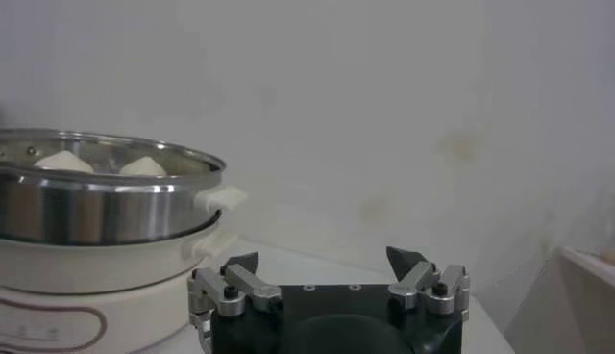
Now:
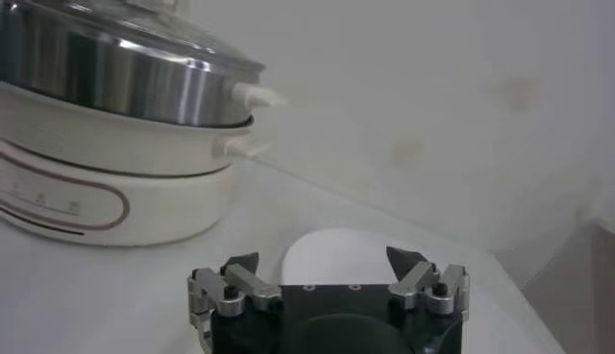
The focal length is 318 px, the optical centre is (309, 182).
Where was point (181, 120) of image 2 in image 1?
[150, 237]
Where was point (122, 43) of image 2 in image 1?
[91, 188]
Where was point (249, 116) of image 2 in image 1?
[216, 211]
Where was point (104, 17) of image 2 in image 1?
[73, 171]
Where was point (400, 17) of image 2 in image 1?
[347, 95]
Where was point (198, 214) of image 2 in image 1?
[175, 314]
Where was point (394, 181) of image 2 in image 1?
[367, 239]
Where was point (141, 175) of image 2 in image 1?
[117, 291]
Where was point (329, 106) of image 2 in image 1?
[296, 178]
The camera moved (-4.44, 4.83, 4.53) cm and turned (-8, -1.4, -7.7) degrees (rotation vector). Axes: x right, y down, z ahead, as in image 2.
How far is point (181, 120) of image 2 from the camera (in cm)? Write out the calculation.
In image 1: (150, 237)
Lens distortion: small
Without the rotation = (150, 237) rotated by (8, 1.4, 7.7) degrees = (158, 171)
Parallax in y = 171 − 120 = 51 px
Pixels from centre = 171 − 182 = -11 px
Depth = (focal length × move down − pixels from centre × move ahead) / parallax = (318 × 4.83 − (-11) × 4.53) / 51 = (1535.94 − (-49.83)) / 51 = 1585.77 / 51 = 31.1 cm
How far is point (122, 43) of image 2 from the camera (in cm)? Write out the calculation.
In image 1: (91, 188)
Lens distortion: small
Without the rotation = (91, 188) rotated by (8, 1.4, 7.7) degrees = (104, 115)
Parallax in y = 115 − 43 = 72 px
Pixels from centre = 115 − 182 = -67 px
Depth = (focal length × move down − pixels from centre × move ahead) / parallax = (318 × 4.83 − (-67) × 4.53) / 72 = (1535.94 − (-303.51)) / 72 = 1839.45 / 72 = 25.5 cm
